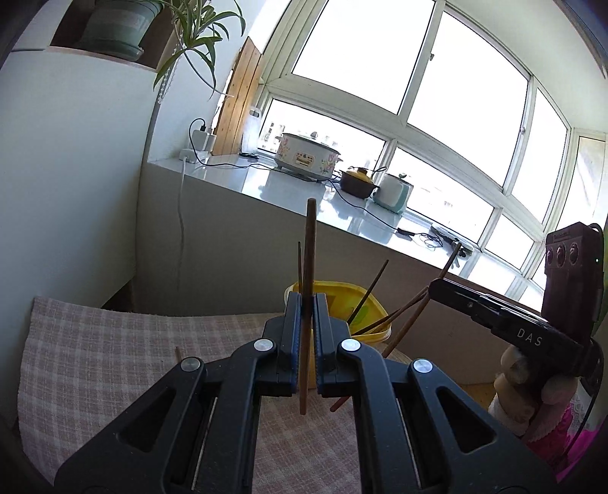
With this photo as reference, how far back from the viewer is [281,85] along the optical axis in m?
0.964

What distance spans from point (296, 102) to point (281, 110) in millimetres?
94

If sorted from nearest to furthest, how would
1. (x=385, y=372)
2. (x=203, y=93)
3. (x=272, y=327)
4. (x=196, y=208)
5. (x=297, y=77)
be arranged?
(x=385, y=372) < (x=272, y=327) < (x=196, y=208) < (x=203, y=93) < (x=297, y=77)

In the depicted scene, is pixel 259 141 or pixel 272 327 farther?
pixel 259 141

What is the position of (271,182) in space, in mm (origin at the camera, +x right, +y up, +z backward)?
(-91, 157, -616)

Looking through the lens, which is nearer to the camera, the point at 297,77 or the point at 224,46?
the point at 224,46

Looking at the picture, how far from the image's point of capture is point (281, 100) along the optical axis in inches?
40.20

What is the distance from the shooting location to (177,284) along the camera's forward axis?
0.515 meters

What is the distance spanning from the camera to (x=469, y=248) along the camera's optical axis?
0.881 metres

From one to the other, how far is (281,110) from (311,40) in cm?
43.3

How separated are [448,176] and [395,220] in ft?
2.180

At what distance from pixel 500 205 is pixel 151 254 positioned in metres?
1.820

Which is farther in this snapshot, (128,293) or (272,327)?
(128,293)

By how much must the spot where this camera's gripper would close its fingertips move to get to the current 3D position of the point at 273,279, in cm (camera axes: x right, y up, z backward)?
(-6.9, -4.8, -36.5)

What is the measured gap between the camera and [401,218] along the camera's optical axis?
3.016ft

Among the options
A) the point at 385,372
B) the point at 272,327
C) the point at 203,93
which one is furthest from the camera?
the point at 203,93

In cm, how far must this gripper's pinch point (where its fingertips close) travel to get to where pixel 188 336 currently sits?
27.9

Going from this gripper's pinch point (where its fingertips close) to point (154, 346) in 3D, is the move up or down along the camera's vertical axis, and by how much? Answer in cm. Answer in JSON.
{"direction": "down", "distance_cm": 11.9}

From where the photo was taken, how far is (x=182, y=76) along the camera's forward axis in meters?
0.380

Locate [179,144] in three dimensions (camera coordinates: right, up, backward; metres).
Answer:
(-0.330, 0.251, -0.512)

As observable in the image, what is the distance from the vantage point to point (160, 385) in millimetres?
52

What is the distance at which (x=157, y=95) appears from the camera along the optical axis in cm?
34.6

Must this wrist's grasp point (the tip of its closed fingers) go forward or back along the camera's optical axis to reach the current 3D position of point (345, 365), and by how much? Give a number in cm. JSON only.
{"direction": "back", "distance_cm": 6.1}

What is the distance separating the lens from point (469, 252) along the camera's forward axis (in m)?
0.869

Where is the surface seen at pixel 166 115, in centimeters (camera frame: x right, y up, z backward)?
(-31.1, 28.0, -40.1)

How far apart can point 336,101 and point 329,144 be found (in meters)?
0.228

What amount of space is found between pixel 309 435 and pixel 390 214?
82.9 centimetres
